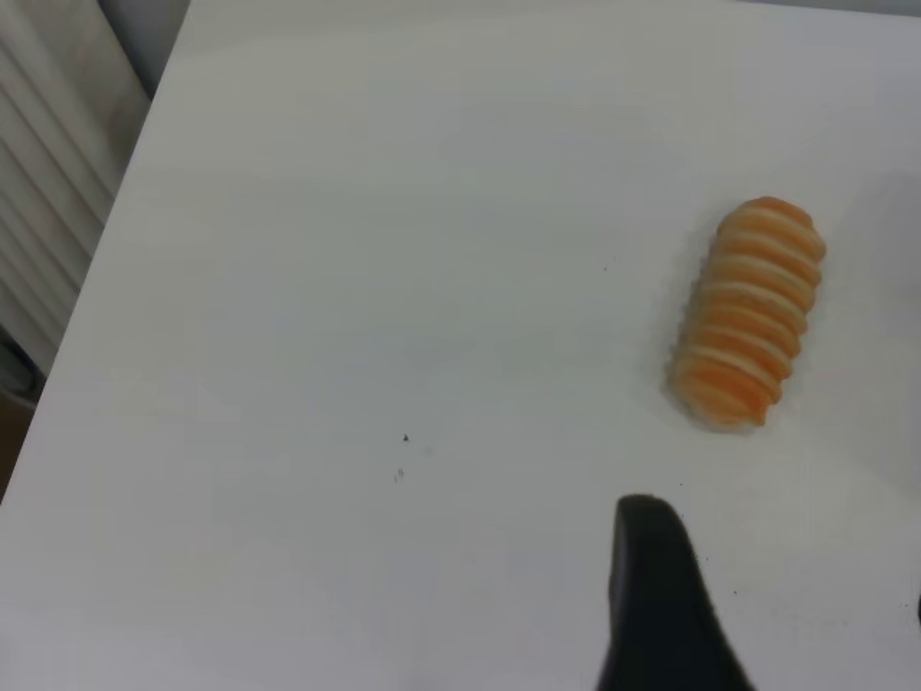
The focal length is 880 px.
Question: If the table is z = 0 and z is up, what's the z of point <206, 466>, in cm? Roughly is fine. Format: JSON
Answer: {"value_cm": 0}

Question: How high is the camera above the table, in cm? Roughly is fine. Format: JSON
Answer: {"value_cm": 47}

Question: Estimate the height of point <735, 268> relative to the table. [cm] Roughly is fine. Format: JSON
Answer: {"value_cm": 4}

